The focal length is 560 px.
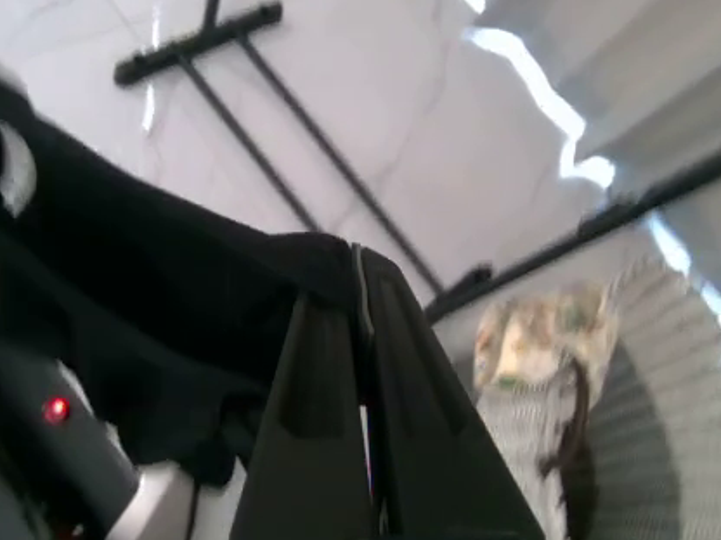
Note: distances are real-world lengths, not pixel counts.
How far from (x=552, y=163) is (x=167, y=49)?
91.9 cm

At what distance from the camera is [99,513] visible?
0.59 metres

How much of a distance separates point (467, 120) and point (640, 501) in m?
0.86

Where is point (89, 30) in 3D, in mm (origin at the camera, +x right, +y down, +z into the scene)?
(-522, -463, 1034)

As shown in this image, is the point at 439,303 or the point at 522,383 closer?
the point at 522,383

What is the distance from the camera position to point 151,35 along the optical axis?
1.09 m

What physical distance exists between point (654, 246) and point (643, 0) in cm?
56.4

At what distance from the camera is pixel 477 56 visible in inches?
56.29

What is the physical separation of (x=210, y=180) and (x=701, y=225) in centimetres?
113.5

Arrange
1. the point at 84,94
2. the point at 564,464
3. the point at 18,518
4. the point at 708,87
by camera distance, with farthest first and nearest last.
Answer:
the point at 708,87
the point at 84,94
the point at 564,464
the point at 18,518

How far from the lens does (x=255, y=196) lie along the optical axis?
3.488ft

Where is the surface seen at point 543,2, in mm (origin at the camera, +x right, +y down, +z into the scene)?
(427, -632, 1381)

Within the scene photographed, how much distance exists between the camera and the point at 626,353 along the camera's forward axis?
89.3cm

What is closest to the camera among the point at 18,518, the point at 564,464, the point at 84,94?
the point at 18,518

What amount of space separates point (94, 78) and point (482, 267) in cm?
84.9

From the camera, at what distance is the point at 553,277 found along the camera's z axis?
1.30 meters

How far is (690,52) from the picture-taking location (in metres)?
1.23

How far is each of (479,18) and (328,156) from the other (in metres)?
0.62

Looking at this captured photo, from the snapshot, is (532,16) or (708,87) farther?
(532,16)

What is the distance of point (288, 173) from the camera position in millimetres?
1110

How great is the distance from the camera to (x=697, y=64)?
119.9cm

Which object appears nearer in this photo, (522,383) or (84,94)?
(522,383)

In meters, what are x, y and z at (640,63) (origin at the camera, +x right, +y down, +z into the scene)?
(0.614, -0.458, 1.313)
